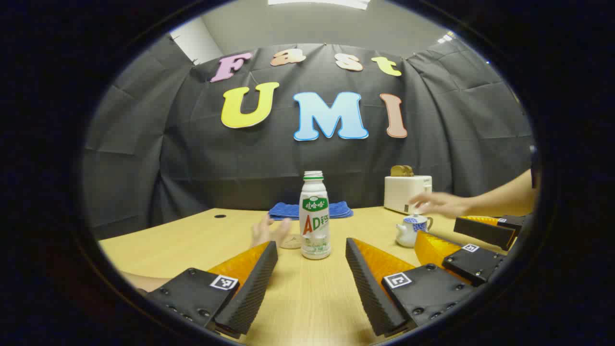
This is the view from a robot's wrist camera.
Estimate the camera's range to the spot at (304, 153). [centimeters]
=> 70.1 centimeters
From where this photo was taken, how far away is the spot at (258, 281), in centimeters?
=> 7.4 centimeters
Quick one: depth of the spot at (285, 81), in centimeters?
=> 70.6 centimeters
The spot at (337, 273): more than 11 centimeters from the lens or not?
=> yes
